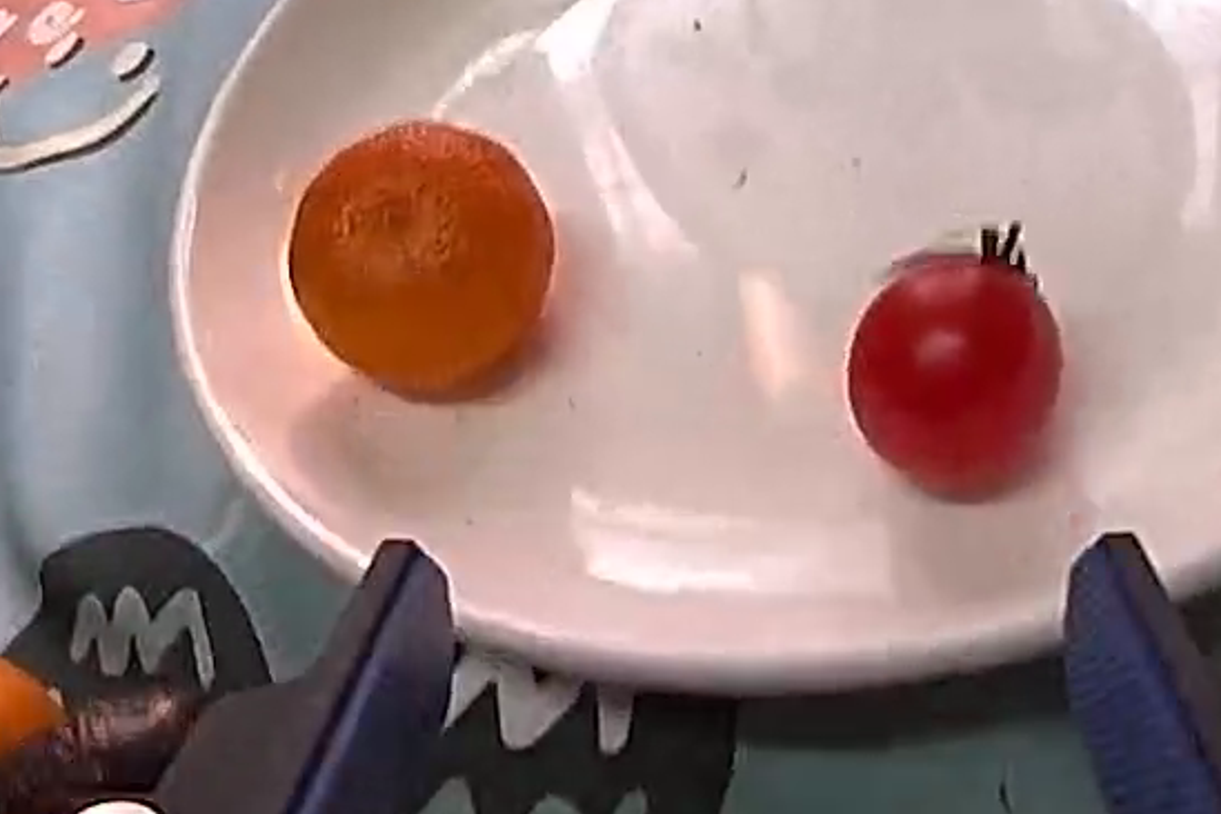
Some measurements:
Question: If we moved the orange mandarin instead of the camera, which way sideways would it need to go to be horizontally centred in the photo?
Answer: right

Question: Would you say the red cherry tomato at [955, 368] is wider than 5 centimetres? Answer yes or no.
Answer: no

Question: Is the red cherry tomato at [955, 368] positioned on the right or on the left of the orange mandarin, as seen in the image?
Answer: right

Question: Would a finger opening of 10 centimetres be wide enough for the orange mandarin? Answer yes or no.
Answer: yes

